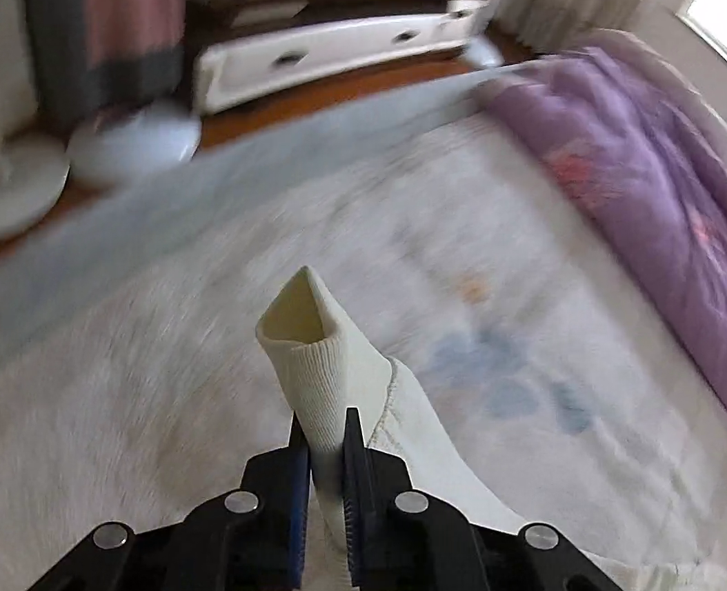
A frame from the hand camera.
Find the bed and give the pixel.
(x=118, y=421)
